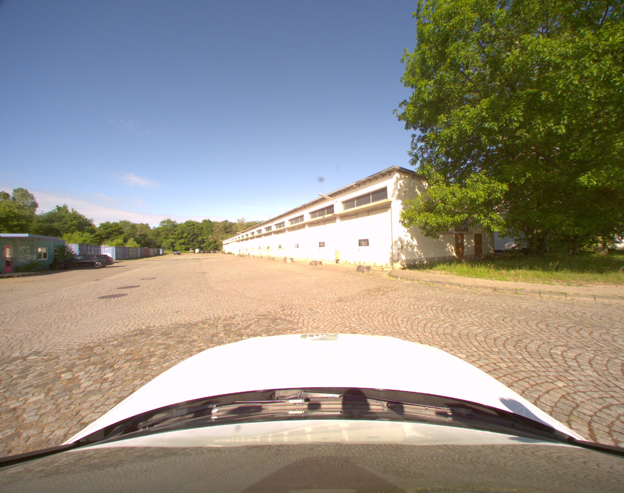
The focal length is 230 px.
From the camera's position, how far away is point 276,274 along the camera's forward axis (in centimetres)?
1333

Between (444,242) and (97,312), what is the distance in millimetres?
16447

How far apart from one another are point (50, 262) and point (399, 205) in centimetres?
3289

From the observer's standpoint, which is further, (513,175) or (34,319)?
(513,175)

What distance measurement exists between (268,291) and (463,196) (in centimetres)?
760

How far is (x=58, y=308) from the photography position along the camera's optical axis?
676cm

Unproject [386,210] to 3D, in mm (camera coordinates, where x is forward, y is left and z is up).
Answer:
(13903, -4191, 2001)

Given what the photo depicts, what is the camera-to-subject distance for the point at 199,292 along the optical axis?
873 cm

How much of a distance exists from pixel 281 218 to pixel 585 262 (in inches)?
1048

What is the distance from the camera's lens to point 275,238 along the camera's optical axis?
34.4m

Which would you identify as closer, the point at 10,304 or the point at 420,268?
the point at 10,304

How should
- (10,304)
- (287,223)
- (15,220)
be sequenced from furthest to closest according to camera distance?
(15,220) → (287,223) → (10,304)

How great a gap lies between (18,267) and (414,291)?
95.2 feet

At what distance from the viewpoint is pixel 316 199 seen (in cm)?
2096

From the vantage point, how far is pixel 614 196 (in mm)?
9246

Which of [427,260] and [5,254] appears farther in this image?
[5,254]

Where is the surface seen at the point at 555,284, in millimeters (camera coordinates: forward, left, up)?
(7608, -7796, -1282)

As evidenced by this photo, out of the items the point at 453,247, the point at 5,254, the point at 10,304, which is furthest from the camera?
the point at 5,254

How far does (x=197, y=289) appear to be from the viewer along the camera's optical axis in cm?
950

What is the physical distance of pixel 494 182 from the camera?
7.69 metres

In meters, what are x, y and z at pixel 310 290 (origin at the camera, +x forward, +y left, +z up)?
(8.29, 0.20, -1.60)

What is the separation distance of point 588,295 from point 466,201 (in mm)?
4035

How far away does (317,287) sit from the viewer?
8967mm
